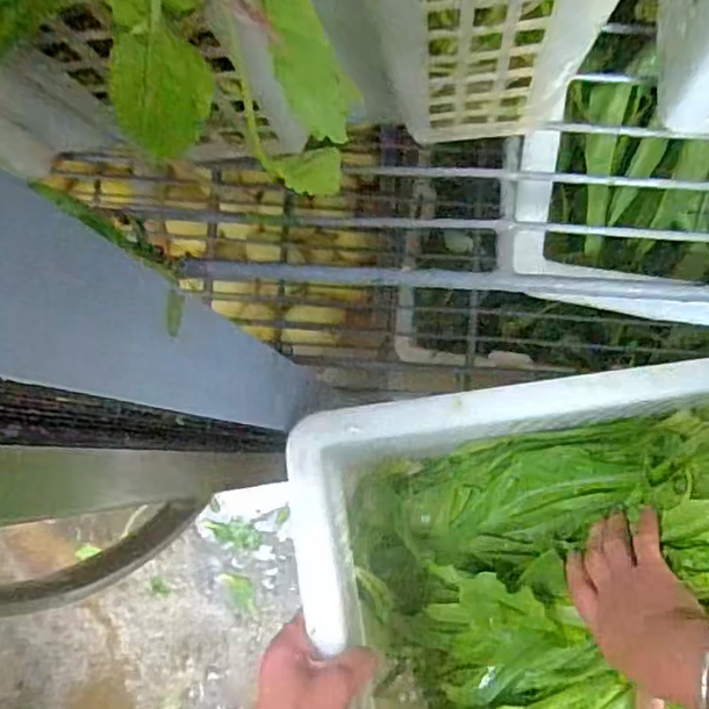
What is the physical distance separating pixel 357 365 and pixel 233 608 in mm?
579

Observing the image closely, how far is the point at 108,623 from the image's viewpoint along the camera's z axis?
1266 mm

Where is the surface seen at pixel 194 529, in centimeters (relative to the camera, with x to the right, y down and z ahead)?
(-27.5, 30.7, 124.8)

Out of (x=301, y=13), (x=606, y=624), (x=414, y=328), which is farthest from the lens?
(x=414, y=328)

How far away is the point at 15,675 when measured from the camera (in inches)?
51.08

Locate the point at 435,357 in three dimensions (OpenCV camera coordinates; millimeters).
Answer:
(84, 4, 726)

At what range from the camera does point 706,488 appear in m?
0.505

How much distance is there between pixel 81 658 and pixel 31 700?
4.60 inches

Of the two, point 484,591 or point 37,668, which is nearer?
point 484,591

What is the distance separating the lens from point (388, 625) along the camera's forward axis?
60.4 centimetres

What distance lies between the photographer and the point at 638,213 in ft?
1.727

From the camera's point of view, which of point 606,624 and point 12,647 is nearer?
point 606,624

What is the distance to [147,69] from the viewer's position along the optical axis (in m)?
0.188

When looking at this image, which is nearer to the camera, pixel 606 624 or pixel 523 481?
pixel 606 624

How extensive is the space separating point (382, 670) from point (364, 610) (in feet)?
0.180

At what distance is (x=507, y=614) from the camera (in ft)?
1.787

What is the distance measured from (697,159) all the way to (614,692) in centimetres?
40.0

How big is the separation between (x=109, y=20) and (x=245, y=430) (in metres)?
0.324

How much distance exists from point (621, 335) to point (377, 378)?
367 mm

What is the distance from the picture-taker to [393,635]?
1.980 feet

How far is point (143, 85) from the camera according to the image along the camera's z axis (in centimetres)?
18.9

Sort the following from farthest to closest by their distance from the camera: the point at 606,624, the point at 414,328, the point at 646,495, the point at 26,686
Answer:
the point at 26,686 → the point at 414,328 → the point at 646,495 → the point at 606,624

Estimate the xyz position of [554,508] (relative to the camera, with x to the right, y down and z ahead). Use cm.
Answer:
(17.3, 13.3, 58.7)
